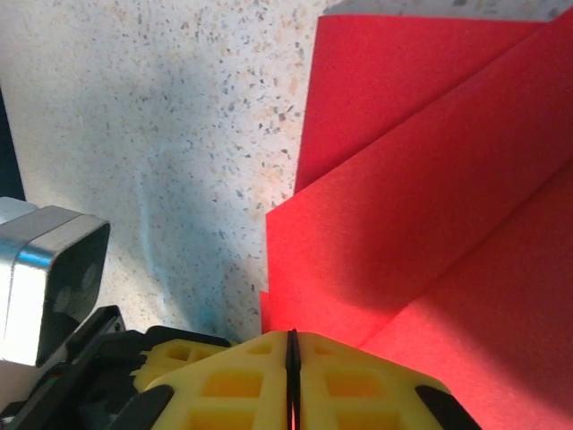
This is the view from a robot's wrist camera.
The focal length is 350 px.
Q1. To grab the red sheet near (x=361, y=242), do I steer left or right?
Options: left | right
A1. right

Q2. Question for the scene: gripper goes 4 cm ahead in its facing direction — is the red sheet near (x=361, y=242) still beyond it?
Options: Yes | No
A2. No

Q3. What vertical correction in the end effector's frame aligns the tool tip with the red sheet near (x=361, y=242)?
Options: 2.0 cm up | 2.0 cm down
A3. 2.0 cm up

